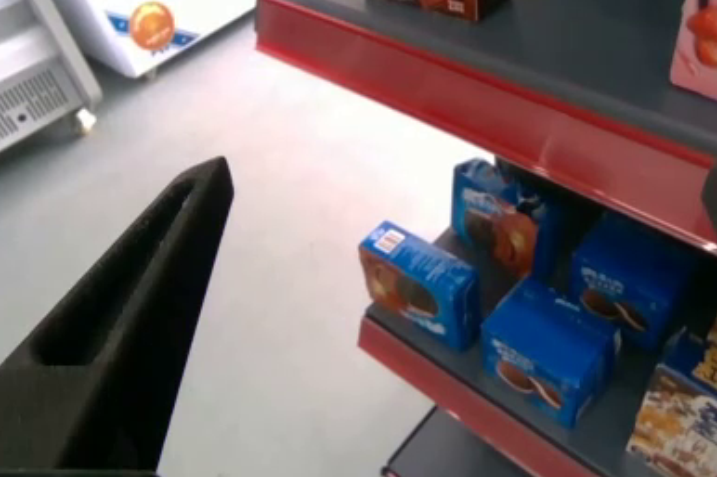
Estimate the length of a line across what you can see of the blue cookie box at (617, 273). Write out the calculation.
Real span ≈ 11.4 cm
Endpoints: (575, 252), (679, 305)
Span in the image = √((679 − 575)² + (305 − 252)²) = 117 px
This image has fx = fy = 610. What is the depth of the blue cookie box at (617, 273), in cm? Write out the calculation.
Depth = focal length × real span ÷ span in the image = 610 × 11.4 ÷ 117 = 59.4 cm
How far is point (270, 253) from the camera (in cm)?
143.9
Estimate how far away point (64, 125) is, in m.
1.853
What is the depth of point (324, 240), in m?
1.447
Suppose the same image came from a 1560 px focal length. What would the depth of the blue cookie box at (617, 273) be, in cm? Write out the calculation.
Depth = focal length × real span ÷ span in the image = 1560 × 11.4 ÷ 117 = 152.0 cm
